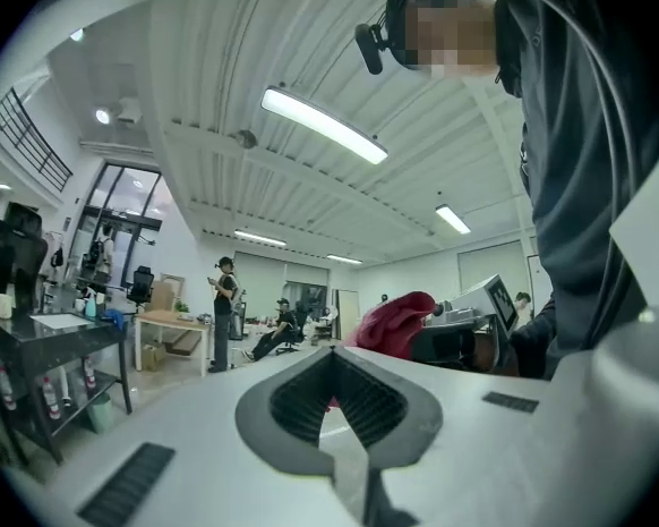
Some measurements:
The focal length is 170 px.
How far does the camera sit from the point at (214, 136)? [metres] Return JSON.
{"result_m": 1.481}
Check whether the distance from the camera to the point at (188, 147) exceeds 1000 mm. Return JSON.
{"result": true}
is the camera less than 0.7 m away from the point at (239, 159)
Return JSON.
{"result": false}
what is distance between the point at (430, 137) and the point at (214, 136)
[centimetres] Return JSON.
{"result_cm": 243.5}
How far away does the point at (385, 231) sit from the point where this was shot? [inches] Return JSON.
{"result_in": 151.0}
